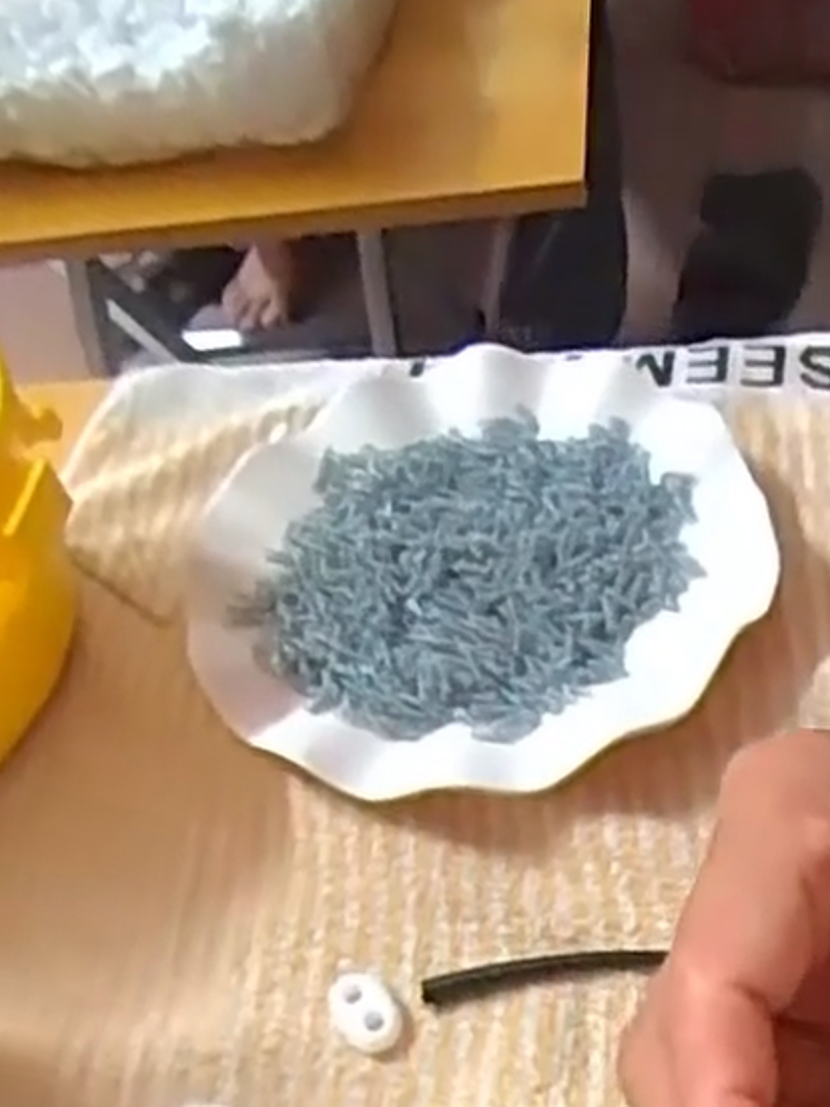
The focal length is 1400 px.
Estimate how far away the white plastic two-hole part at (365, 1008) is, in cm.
36.9
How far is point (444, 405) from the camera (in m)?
0.447
